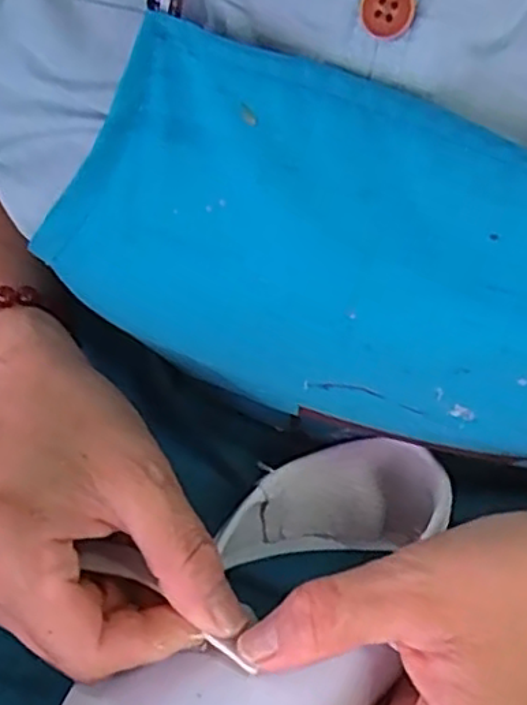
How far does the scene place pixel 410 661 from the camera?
225mm

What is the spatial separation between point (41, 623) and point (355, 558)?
0.16 meters

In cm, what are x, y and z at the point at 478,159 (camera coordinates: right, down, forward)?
(4.9, -4.4, 18.4)

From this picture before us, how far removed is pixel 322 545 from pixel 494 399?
0.420 feet

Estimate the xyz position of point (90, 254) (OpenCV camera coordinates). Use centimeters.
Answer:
(-5.6, -3.2, 25.6)

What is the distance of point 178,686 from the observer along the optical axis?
0.23 m

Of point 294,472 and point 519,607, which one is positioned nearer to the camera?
point 519,607

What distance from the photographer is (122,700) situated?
237mm

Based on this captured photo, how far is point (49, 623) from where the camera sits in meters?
0.22

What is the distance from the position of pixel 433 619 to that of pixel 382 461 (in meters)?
0.10

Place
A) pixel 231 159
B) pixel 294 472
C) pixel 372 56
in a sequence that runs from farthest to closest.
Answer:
pixel 294 472, pixel 231 159, pixel 372 56

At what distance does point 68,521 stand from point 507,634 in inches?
5.13

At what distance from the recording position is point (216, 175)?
22.1cm

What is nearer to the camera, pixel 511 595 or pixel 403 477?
pixel 511 595

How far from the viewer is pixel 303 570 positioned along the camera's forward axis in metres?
0.34

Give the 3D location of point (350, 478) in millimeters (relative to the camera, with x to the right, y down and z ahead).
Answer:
(35, 51, 313)

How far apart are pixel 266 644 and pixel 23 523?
8.0 centimetres

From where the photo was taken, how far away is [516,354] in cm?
21.2

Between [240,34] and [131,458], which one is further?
[131,458]

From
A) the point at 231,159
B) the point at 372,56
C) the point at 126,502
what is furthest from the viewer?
the point at 126,502

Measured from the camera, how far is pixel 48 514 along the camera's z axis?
0.739ft

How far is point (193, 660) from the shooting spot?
0.24 meters
